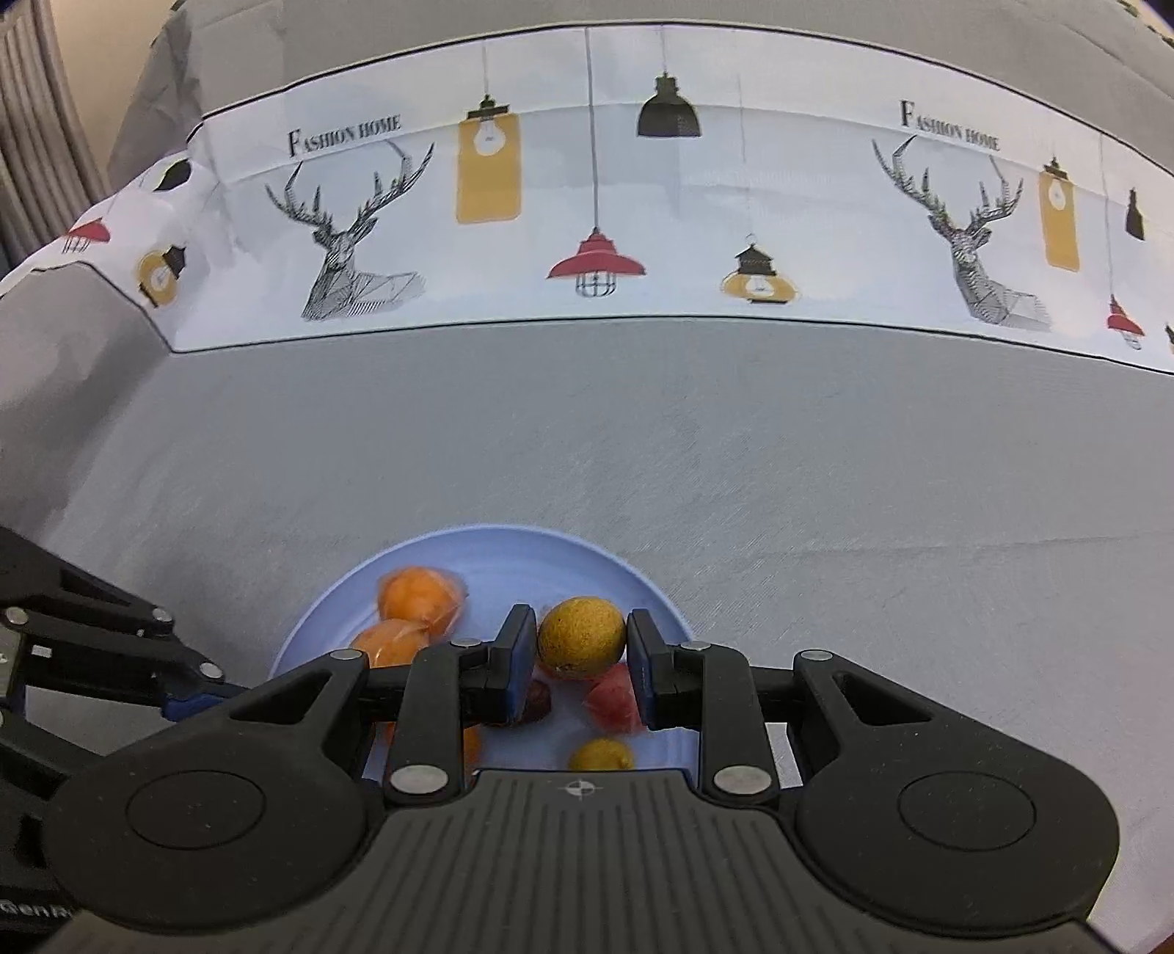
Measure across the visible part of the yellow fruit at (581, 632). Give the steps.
Physical span ≈ 2.2 cm
Opposite edges: (581, 596), (581, 679)
Apparent span = 679 - 596 = 83 px
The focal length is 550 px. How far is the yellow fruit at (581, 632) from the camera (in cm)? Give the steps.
Distance = focal length × physical span / apparent span = 550 × 2.2 / 83 = 14.6 cm
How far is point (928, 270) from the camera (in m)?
0.412
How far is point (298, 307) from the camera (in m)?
0.455
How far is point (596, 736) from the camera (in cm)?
21.1
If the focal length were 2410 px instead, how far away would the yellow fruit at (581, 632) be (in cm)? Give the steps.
Distance = focal length × physical span / apparent span = 2410 × 2.2 / 83 = 63.9 cm
